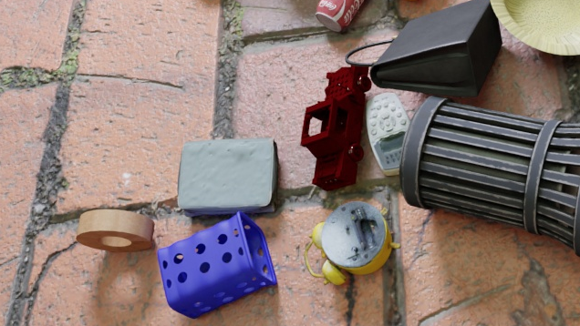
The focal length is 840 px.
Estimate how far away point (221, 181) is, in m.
1.088
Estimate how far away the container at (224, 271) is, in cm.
103.7
